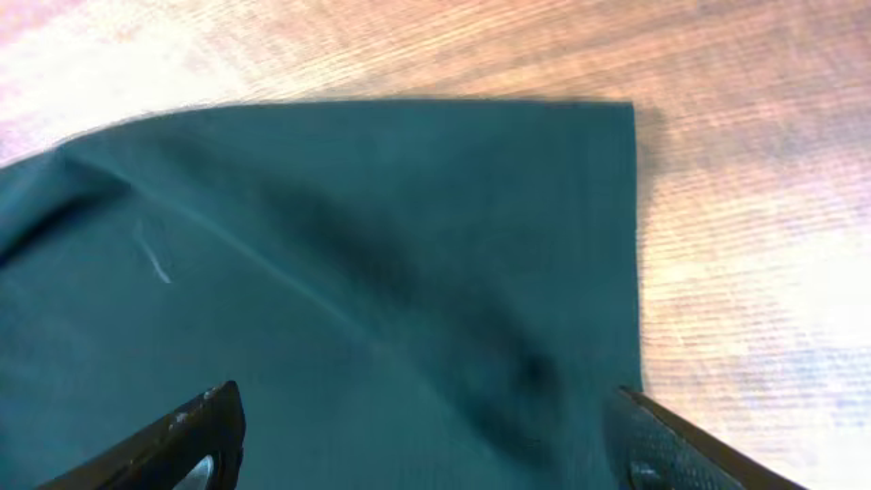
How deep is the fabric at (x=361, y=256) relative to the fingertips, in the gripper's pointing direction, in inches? approx. 2.6 inches
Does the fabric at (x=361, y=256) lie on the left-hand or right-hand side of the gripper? left
